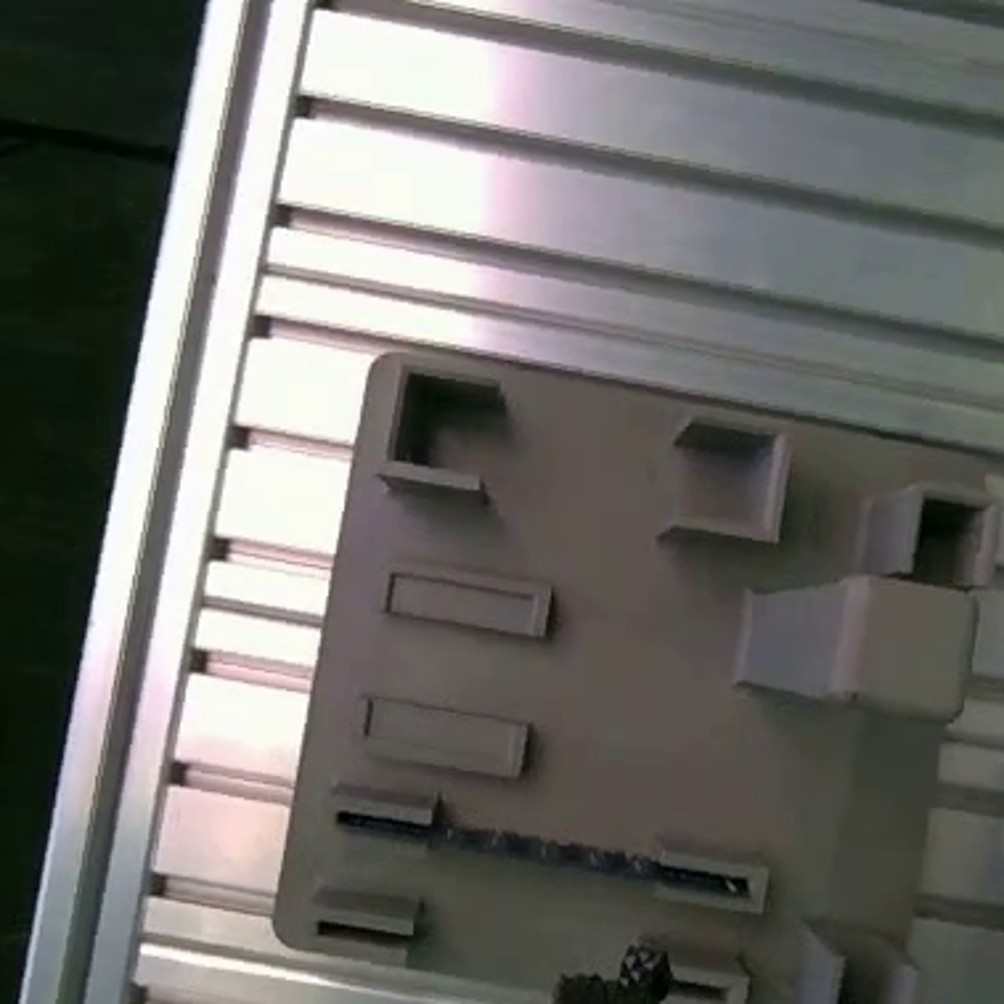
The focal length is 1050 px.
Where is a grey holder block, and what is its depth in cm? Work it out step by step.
Location: (867, 642)
Opposite edges: (845, 703), (868, 575)
Size in the image = √((868 - 845)² + (703 - 575)²) = 130 px
Physical size ≈ 2.8 cm
Depth = focal length × physical size / size in the image = 1050 × 2.8 / 130 = 22.6 cm
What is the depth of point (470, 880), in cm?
35.8
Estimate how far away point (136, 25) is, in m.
1.152
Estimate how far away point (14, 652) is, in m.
1.144
